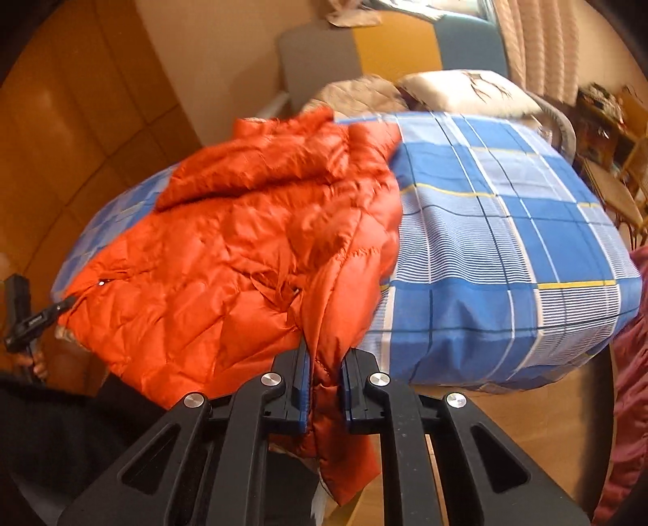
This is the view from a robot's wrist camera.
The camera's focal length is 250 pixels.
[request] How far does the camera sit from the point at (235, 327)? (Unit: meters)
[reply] 0.170 m
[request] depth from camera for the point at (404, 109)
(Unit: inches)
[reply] 31.5 in
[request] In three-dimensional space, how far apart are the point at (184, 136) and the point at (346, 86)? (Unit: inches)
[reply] 50.6 in
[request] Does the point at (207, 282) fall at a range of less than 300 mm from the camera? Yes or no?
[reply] Yes
